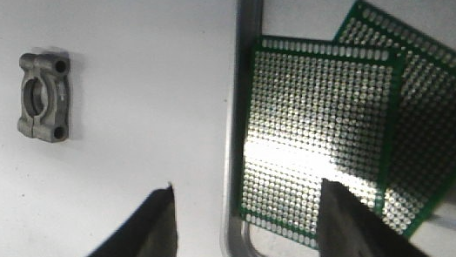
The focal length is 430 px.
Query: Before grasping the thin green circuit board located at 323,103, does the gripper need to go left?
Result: No.
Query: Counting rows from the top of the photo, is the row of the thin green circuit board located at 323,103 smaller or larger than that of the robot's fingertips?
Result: Smaller.
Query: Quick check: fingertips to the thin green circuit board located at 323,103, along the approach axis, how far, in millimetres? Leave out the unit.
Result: 52
